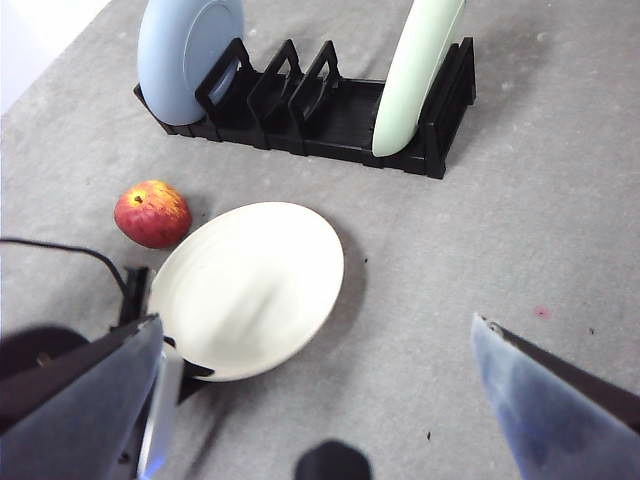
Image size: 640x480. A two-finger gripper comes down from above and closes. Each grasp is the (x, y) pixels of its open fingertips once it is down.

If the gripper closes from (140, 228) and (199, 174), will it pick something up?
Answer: No

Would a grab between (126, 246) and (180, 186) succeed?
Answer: Yes

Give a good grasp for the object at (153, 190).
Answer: [[125, 245], [184, 189]]

